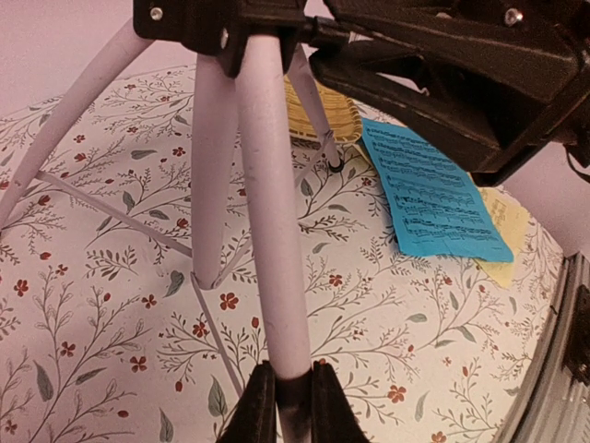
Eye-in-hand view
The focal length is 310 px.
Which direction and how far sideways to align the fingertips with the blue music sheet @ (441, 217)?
19.9 cm right
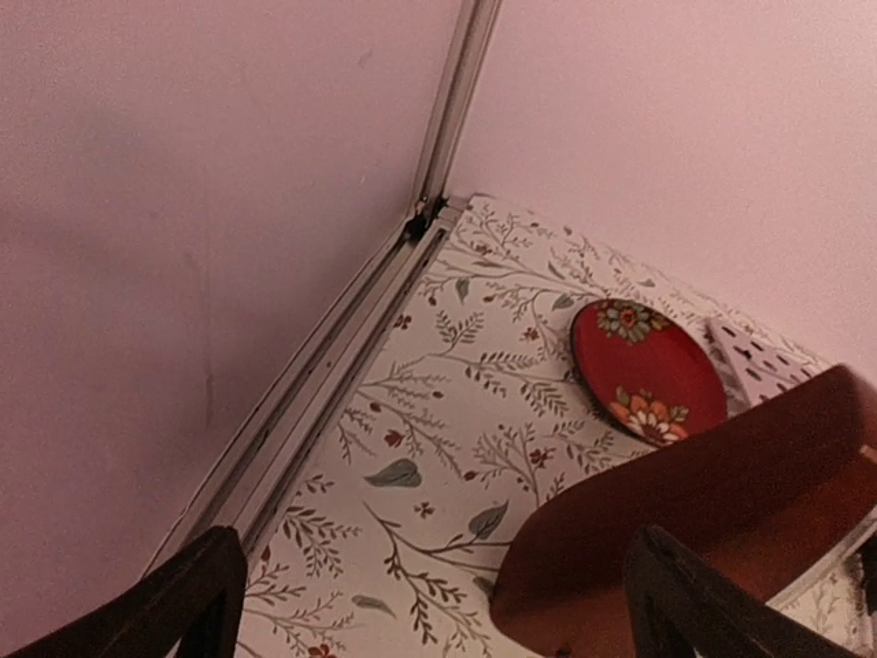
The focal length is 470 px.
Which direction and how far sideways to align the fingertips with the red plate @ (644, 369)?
17.7 cm right
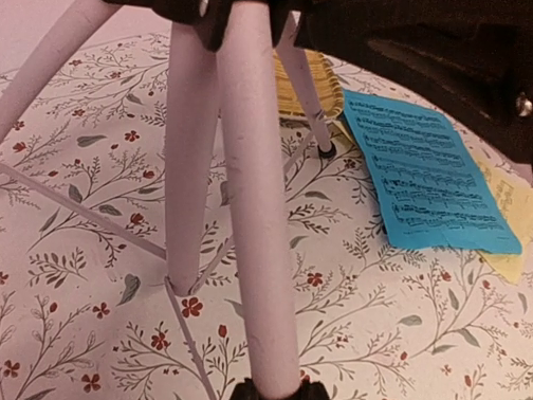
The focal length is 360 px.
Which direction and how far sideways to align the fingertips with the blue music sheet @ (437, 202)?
18.4 cm right
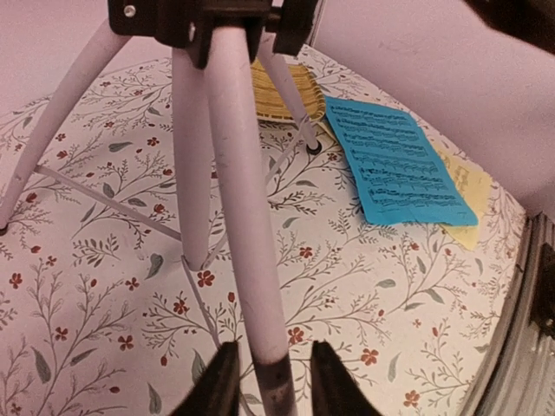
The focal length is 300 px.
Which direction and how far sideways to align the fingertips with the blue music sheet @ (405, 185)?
18.3 cm right
